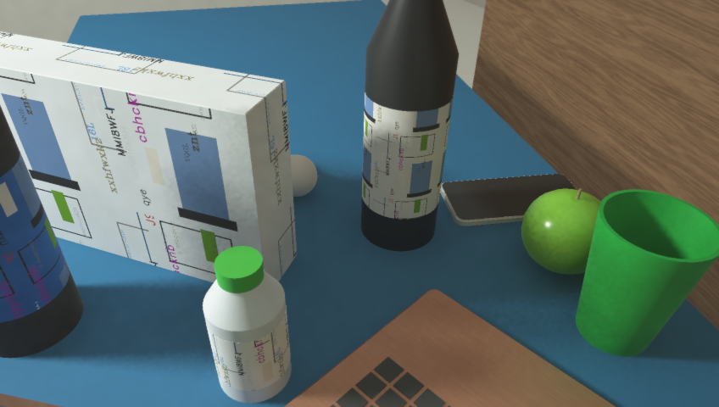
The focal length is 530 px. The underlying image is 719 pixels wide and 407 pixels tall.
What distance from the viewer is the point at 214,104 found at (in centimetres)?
36.5

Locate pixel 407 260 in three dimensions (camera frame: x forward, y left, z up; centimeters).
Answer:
(50.4, -4.6, -5.5)

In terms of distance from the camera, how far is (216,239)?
43.8 centimetres

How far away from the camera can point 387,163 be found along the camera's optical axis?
1.504 feet

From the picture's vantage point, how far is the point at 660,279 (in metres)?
0.356

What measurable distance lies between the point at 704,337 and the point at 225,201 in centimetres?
40.5

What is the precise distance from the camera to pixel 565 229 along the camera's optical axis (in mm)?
450

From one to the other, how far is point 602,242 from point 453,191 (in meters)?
0.221

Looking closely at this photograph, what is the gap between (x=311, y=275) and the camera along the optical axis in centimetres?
48.4

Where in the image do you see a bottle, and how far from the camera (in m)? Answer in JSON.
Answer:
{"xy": [248, 326], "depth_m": 0.334}

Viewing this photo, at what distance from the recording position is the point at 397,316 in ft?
1.417

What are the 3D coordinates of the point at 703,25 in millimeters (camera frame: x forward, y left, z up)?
(725, -472, 245)

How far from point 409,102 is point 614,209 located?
0.179m

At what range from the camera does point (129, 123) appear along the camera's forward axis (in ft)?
1.300

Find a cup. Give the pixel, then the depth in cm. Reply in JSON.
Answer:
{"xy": [638, 276], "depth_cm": 36.2}

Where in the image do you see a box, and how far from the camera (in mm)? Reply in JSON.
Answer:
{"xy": [152, 153], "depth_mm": 406}

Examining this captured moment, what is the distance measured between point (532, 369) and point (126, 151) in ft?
1.159

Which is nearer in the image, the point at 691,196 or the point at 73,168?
the point at 73,168

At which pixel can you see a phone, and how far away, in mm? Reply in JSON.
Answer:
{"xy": [498, 197], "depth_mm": 575}

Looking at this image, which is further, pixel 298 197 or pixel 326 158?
pixel 326 158

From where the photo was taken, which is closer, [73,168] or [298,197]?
[73,168]
